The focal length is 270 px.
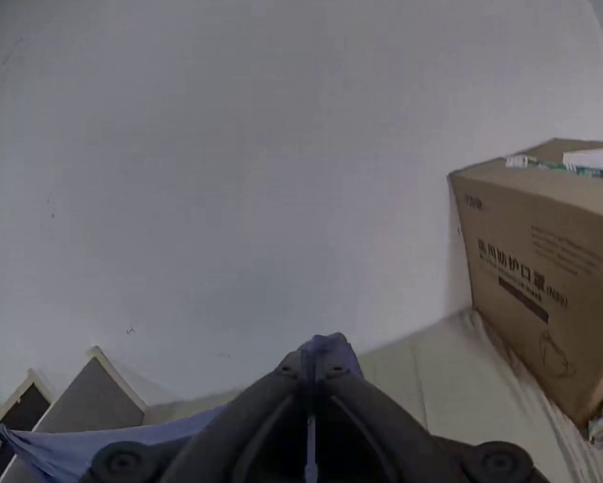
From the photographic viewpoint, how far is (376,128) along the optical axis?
2.212 ft

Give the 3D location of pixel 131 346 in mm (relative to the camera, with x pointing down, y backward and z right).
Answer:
(419, -895, -689)

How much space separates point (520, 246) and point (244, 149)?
73.9 cm

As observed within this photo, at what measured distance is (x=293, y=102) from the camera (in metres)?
0.651

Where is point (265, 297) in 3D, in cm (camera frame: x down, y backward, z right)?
(17.3, -82.3, -11.3)

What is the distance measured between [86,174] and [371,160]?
36.05 inches

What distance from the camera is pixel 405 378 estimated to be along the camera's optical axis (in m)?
0.711

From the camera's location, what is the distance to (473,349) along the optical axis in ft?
2.222

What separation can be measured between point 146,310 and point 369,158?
2.931 feet

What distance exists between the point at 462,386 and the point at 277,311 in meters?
0.605

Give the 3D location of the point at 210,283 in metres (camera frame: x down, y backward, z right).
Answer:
(0.133, -0.812, -0.287)

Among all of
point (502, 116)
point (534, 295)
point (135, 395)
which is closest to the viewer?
point (534, 295)

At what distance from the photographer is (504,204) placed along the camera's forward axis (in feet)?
1.659

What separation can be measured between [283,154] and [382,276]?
0.471m

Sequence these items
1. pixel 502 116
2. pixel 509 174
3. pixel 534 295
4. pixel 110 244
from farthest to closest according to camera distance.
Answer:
pixel 110 244
pixel 502 116
pixel 509 174
pixel 534 295

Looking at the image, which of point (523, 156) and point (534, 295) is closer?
point (534, 295)

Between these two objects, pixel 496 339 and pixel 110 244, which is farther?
pixel 110 244

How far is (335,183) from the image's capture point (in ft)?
2.374

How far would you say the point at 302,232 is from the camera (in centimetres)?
76.4

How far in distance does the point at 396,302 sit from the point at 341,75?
70.9cm

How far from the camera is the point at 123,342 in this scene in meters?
0.890

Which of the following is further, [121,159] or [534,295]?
[121,159]

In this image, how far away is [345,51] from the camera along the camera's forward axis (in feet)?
1.972
